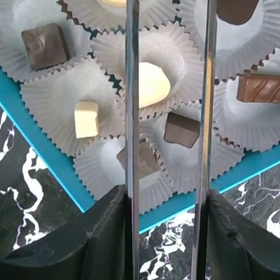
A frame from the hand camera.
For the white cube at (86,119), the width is 0.016 m.
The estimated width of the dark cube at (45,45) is 0.028 m.
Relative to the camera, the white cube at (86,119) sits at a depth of 0.232 m.
